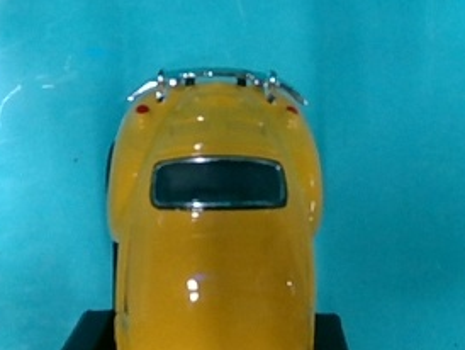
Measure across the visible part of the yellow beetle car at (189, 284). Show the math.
Real size ≈ 3.9 cm
Edge pixels: (115, 284), (314, 285)
Size in pixels = √((314 − 115)² + (285 − 284)²) = 199 px
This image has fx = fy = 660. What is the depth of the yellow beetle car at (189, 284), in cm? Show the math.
Distance = focal length × real size / size in pixels = 660 × 3.9 / 199 = 12.9 cm
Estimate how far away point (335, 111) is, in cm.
18.6
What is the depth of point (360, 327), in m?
0.196
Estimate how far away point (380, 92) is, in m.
0.188
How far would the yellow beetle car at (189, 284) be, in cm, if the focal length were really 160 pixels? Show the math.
Distance = focal length × real size / size in pixels = 160 × 3.9 / 199 = 3.1 cm
